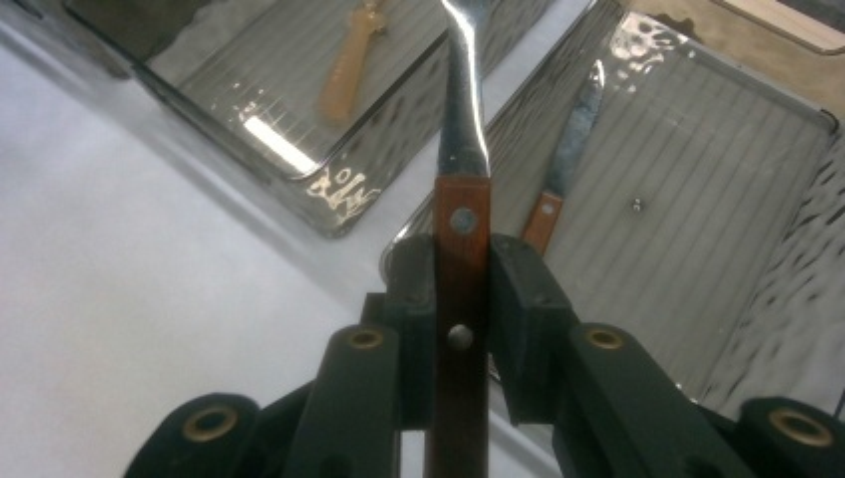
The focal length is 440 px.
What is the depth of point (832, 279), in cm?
18.3
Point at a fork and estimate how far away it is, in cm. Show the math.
Pixel: (461, 188)
Edge pixels: (434, 238), (490, 239)
Size in the image = √((490 - 434)² + (239 - 238)²) = 56 px
Real size ≈ 1.1 cm
Depth = focal length · real size / size in the image = 440 · 1.1 / 56 = 8.6 cm
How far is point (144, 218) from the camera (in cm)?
24.4
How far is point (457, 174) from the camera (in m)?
0.084
